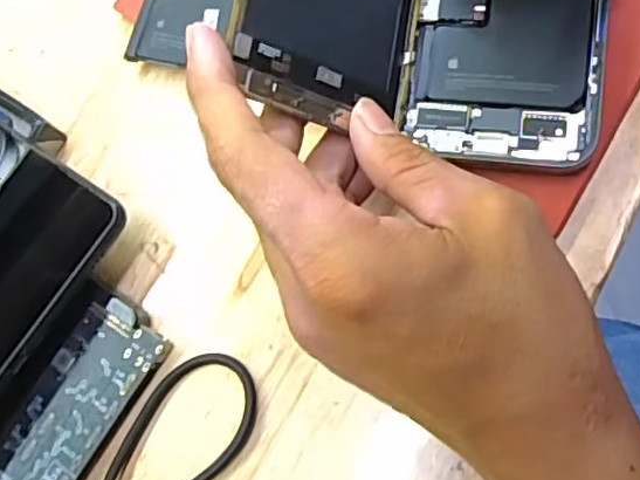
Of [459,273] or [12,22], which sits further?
[12,22]

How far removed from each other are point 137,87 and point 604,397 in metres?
0.20

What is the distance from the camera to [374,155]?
0.21 m

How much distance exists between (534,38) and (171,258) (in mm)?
152

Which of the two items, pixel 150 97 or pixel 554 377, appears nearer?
pixel 554 377

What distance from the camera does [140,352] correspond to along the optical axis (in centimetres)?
24.7

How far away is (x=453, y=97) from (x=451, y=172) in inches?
1.97

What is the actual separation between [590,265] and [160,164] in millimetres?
162

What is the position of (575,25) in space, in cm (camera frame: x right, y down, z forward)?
(8.7, -7.4, 23.0)

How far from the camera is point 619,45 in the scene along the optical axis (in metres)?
0.24

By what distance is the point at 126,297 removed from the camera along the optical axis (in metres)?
0.26

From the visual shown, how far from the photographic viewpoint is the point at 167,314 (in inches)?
10.07

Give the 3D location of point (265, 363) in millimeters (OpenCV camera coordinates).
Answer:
(-19, 43, 247)

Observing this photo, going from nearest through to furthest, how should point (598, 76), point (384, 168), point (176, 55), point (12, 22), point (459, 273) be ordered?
1. point (459, 273)
2. point (384, 168)
3. point (598, 76)
4. point (176, 55)
5. point (12, 22)

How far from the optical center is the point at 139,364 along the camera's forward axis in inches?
9.71

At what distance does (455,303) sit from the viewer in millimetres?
171

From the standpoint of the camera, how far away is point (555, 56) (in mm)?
231

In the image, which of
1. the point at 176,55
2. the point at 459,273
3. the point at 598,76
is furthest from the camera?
the point at 176,55

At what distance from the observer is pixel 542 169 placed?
9.04 inches

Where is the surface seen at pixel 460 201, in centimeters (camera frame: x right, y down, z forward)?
(3.9, -1.1, 18.9)

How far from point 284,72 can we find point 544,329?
10.8 cm

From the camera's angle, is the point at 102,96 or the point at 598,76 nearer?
the point at 598,76

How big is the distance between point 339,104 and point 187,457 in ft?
0.42
